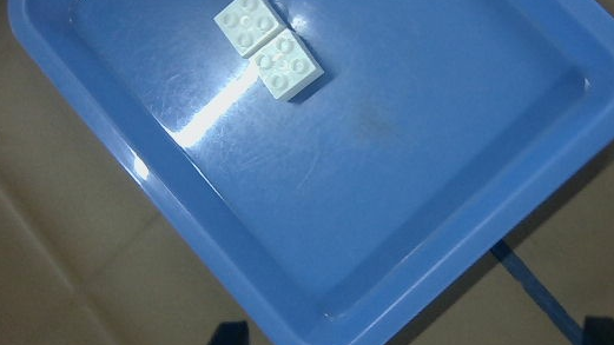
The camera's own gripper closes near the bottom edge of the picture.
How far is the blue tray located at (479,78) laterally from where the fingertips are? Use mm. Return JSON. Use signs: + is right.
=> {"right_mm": 51}
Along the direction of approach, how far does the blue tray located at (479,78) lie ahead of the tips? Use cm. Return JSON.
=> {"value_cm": 17.6}
